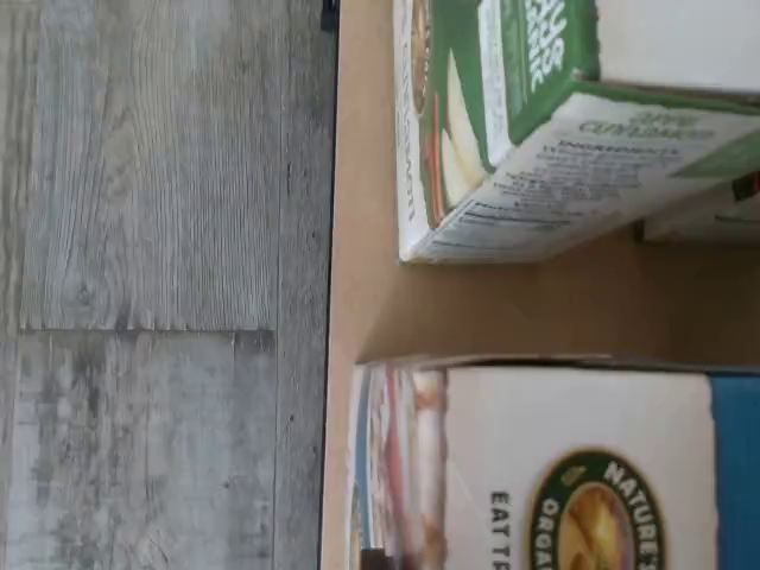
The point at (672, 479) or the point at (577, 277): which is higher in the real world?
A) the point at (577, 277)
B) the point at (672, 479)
B

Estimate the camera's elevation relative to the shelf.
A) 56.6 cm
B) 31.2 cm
B

